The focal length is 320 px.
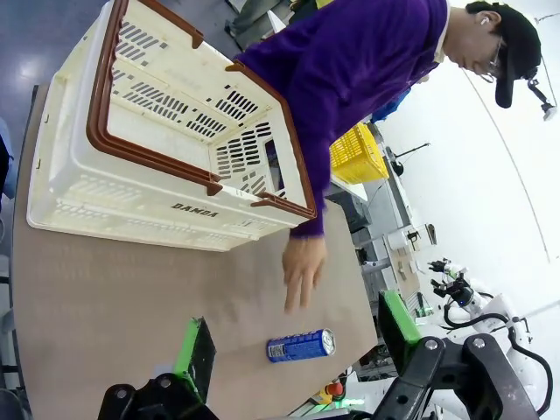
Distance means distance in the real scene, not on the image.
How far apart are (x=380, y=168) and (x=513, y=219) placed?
3577mm

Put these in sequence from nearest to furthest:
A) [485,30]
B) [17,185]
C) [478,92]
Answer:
[17,185], [485,30], [478,92]

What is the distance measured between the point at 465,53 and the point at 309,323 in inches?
30.64

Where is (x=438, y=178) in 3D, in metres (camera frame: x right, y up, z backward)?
(2.261, 0.718, -4.272)

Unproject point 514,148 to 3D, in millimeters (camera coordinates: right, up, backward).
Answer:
(3300, 1132, -3647)

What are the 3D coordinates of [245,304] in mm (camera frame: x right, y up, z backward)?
(-78, -150, -589)

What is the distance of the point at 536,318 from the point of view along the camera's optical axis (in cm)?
334.3

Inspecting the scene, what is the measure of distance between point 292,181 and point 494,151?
4573mm

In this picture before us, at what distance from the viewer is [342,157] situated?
132.8 cm

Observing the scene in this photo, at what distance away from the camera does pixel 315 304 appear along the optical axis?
2.697ft

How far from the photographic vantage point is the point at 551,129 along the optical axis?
327.5cm

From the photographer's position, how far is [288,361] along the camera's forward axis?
639 millimetres

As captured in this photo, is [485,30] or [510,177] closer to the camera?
[485,30]

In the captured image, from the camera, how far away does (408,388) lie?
0.07 metres

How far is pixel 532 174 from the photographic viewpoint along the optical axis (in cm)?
349.1

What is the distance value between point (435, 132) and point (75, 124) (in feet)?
16.29

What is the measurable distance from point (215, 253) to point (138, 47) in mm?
372

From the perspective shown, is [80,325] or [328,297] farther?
[328,297]

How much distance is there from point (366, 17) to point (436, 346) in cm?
64.7

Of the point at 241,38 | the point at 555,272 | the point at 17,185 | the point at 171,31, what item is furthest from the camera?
the point at 555,272

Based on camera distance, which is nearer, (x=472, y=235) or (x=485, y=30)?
(x=485, y=30)

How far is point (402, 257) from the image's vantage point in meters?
2.84

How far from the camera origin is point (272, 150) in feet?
1.97
